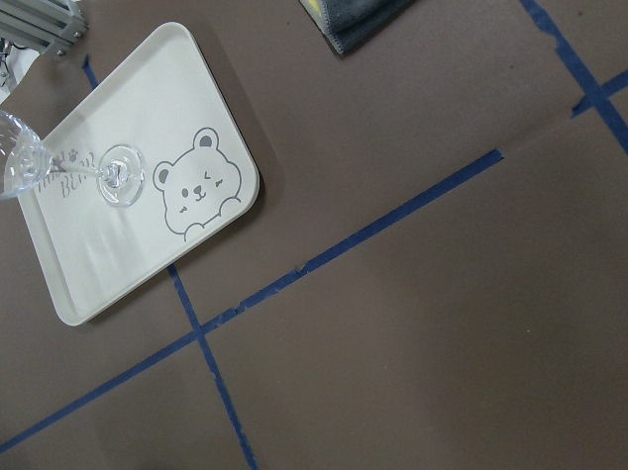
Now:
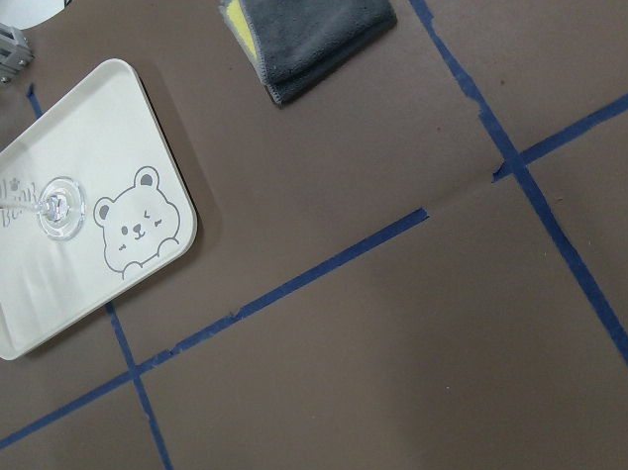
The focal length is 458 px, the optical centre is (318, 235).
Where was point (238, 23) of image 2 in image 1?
out of view
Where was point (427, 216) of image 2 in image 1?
[501, 157]
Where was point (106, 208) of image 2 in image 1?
[166, 172]
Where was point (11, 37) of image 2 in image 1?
[67, 8]
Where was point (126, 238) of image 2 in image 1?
[186, 201]
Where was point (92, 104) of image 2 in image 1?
[148, 70]
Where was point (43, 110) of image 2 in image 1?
[98, 80]
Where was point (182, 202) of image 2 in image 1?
[243, 161]
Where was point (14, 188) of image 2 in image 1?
[72, 159]
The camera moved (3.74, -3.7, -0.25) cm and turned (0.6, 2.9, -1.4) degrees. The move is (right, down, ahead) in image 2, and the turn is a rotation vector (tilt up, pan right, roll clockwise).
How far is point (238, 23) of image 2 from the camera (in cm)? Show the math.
Match in image 1: out of view, so can't triangulate
Estimated depth ≈ 41.7 cm
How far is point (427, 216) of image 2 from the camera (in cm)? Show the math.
Match in image 1: (501, 157)
Lens distortion: small
Without the rotation = (501, 157) rotated by (-0.6, -2.9, 1.4) degrees = (476, 167)
Parallax in x = 476 − 427 = 49 px
Pixels from centre = 476 − 318 = 158 px
Depth = (focal length × move right − pixels from centre × move ahead) ÷ parallax = (458 × 3.74 − 158 × (-0.25)) ÷ 49 = (1712.92 − (-39.5)) ÷ 49 = 1752.42 ÷ 49 = 35.8 cm
